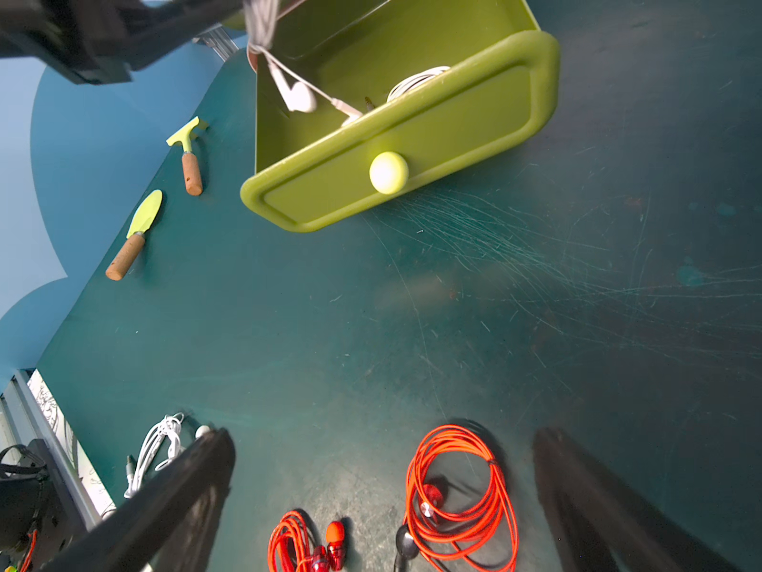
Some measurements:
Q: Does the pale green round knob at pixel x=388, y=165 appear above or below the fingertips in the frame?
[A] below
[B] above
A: B
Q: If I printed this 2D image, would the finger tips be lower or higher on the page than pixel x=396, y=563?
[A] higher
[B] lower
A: A
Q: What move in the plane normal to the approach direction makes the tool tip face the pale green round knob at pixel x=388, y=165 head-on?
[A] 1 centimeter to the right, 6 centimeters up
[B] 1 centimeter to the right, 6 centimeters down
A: A
